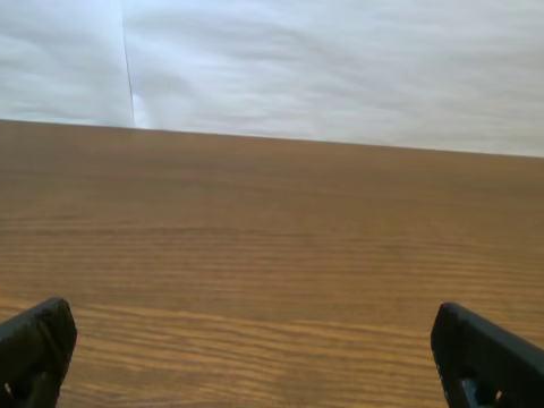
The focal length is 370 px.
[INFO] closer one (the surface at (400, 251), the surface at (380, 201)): surface at (400, 251)
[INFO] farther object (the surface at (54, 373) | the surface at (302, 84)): surface at (302, 84)
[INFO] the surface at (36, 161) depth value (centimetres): 51.0
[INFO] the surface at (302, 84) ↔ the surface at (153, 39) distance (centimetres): 23.8
